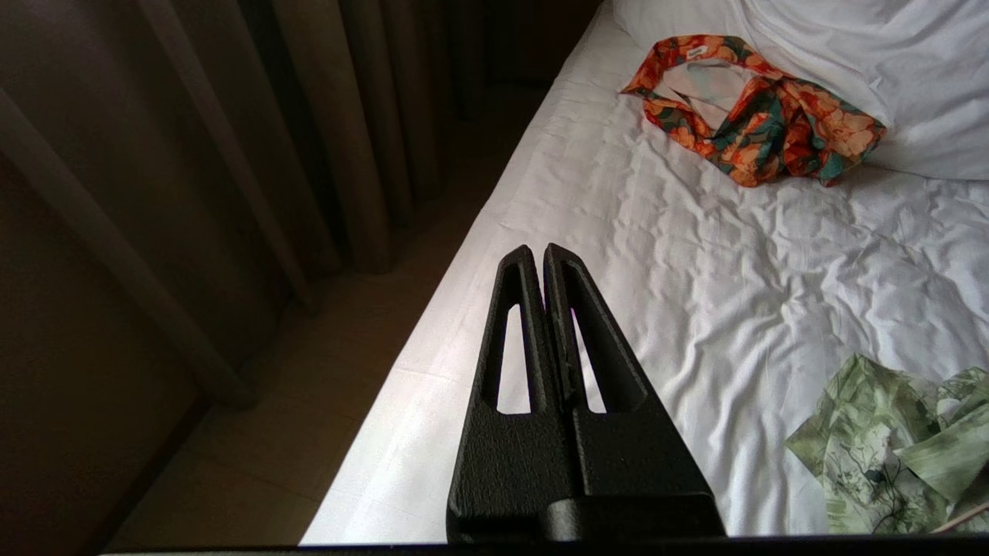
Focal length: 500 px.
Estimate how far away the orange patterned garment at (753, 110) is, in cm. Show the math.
True size ≈ 20.0 cm
Opposite edges: (720, 168), (778, 70)
Size in pixels = √((778 - 720)² + (168 - 70)²) = 114 px
Distance from the camera = focal length × true size / size in pixels = 500 × 20.0 / 114 = 87.7 cm
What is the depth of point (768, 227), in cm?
80.0
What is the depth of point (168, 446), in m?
1.13
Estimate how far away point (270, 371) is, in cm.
131.7
